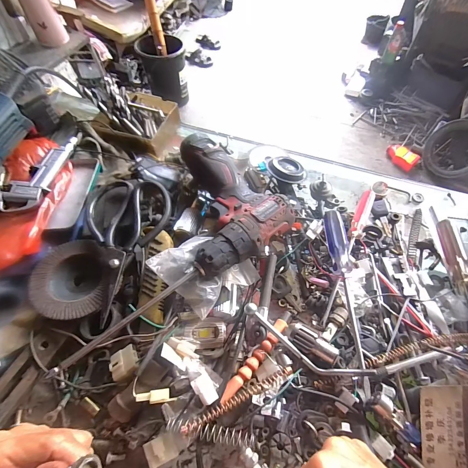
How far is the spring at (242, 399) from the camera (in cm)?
29.4
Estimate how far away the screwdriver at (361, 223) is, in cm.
40.6
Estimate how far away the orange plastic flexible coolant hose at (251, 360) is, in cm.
31.7
